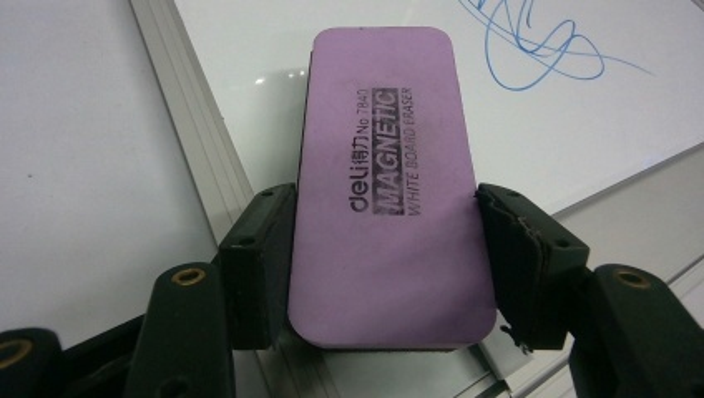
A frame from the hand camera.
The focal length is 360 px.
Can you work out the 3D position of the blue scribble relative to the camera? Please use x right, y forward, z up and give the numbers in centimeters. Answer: (12.1, 21.8, 8.9)
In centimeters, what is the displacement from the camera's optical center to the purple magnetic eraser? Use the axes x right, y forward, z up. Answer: (1.0, 8.1, -2.1)
